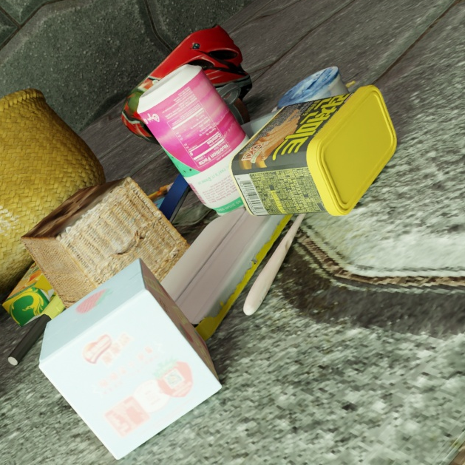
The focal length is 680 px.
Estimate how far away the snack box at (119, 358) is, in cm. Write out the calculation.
Edge pixels: (82, 298), (172, 423)
True span ≈ 11.4 cm
Span in pixels = √((172 - 82)² + (423 - 298)²) = 154 px
Distance = focal length · true span / span in pixels = 680 · 11.4 / 154 = 50.3 cm
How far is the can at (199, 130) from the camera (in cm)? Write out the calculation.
Edge pixels: (154, 83), (242, 207)
True span ≈ 17.6 cm
Span in pixels = √((242 - 154)² + (207 - 83)²) = 152 px
Distance = focal length · true span / span in pixels = 680 · 17.6 / 152 = 78.7 cm
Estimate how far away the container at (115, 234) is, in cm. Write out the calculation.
Edge pixels: (54, 290), (157, 207)
True span ≈ 15.3 cm
Span in pixels = √((157 - 54)² + (290 - 207)²) = 132 px
Distance = focal length · true span / span in pixels = 680 · 15.3 / 132 = 78.8 cm
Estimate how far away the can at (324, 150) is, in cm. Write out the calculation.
Edge pixels: (238, 151), (394, 151)
True span ≈ 14.6 cm
Span in pixels = 394 - 238 = 156 px
Distance = focal length · true span / span in pixels = 680 · 14.6 / 156 = 63.6 cm
